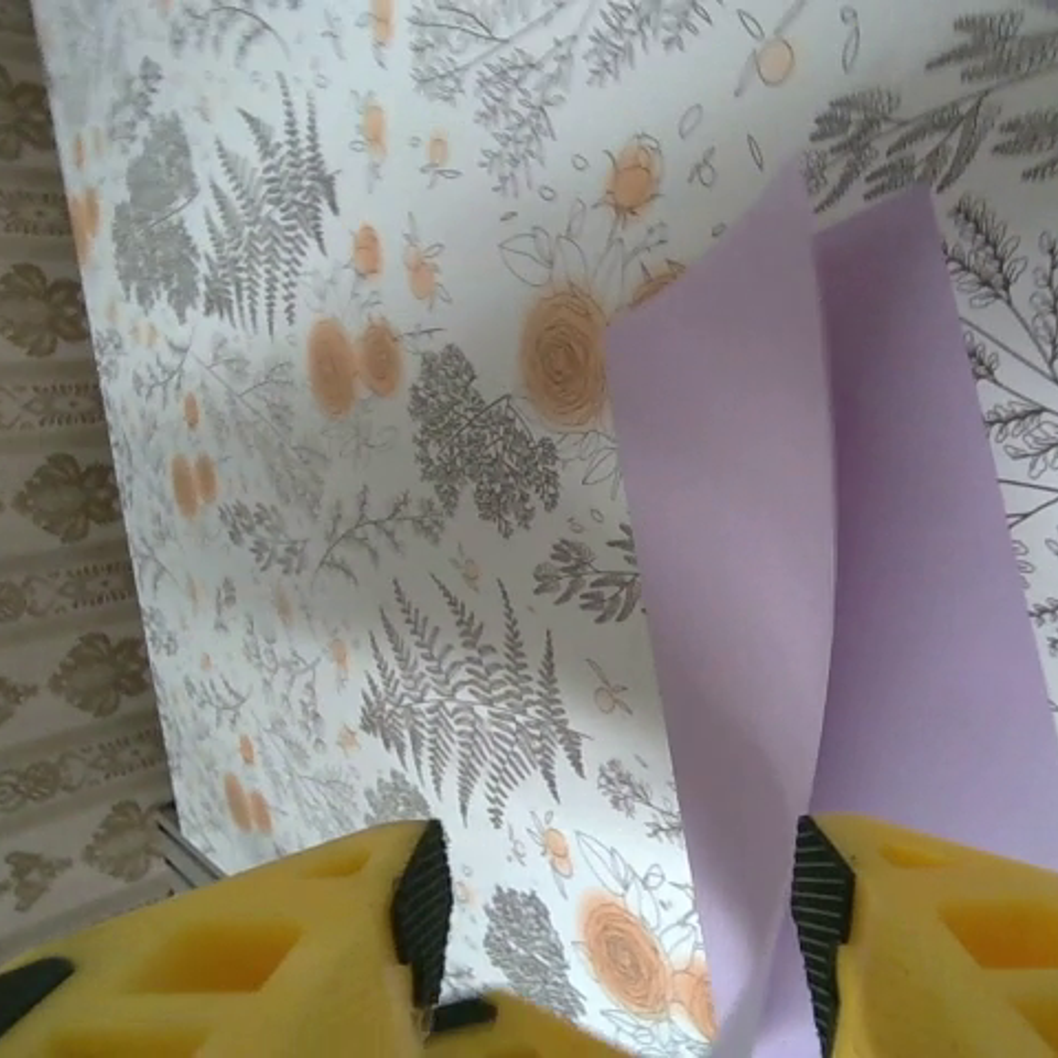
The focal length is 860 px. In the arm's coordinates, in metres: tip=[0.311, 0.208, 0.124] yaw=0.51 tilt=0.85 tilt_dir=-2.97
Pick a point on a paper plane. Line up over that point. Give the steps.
Paper plane: at (849, 574)
Going straight down, the gripper lands at: (1034, 630)
Error right in the picture: about -0.040 m
Error up in the picture: about 0.005 m
Picture right, in the arm's axes = (cos(yaw), sin(yaw)) = (cos(0.51), sin(0.51)) = (0.873, 0.488)
Picture up, in the arm's axes = (-sin(yaw), cos(yaw)) = (-0.488, 0.873)
Move = error right * picture right + error up * picture up = -0.040 * (0.873, 0.488) + 0.005 * (-0.488, 0.873) = (-0.037, -0.015) m
New position = tip + move = (0.311, 0.208) + (-0.037, -0.015) = (0.274, 0.193) m
Distance to move = sqrt((-0.037)^2 + (-0.015)^2) = 0.040 m
Lined up to begin with (within 0.02 m)? 0.040 >= 0.02, so no
